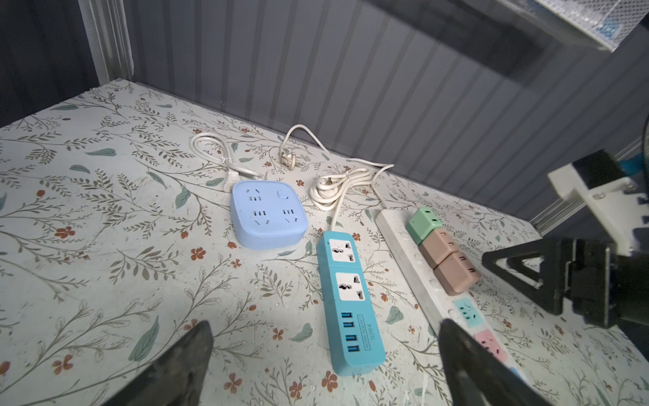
remaining TCP advance to the teal strip at (346, 298) in millimeters?
=> 130mm
Is the teal strip at (346, 298) right of the gripper or left of it?
=> right
